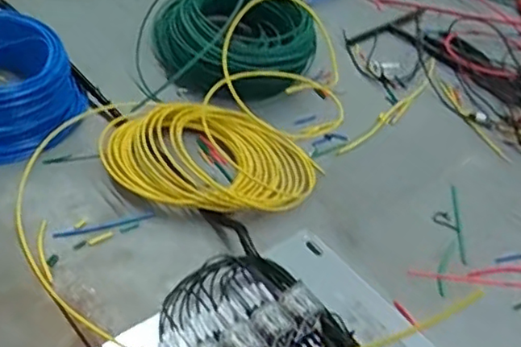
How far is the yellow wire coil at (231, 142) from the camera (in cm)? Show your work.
Endpoints: (99, 147), (318, 169)
Actual span ≈ 24.3 cm
Span in pixels = √((318 - 99)² + (169 - 147)²) = 220 px
Focal length ≈ 590 px
Distance = focal length · actual span / span in pixels = 590 · 24.3 / 220 = 65.2 cm
